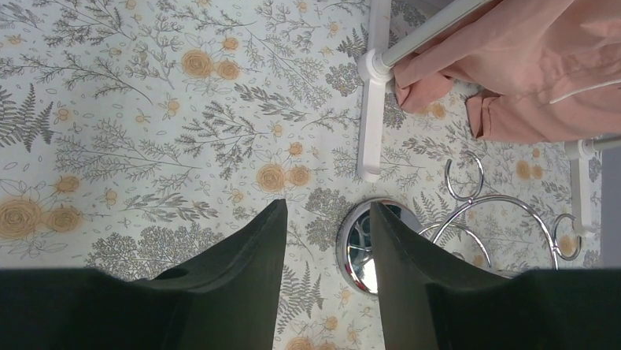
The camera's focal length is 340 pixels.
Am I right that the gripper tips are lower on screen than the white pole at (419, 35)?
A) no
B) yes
B
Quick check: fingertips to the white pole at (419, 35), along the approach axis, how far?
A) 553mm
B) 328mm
B
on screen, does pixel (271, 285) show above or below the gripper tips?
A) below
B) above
A
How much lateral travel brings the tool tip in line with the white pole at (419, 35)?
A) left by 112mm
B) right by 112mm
B
